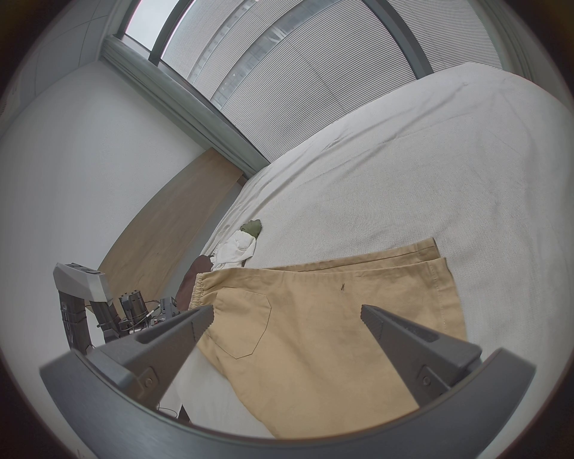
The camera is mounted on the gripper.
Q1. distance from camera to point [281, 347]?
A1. In this image, the depth of point [281, 347] is roughly 19.3cm.

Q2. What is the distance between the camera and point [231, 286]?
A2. Looking through the camera, point [231, 286] is about 32.3cm away.

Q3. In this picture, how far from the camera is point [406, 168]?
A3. The camera sees point [406, 168] at a depth of 24.0cm.

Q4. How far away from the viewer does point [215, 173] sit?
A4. The distance from the camera to point [215, 173] is 118.3cm.

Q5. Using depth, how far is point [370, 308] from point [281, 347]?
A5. The 3D distance between point [370, 308] and point [281, 347] comes to 17.2cm.

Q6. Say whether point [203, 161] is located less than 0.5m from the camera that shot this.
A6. No.

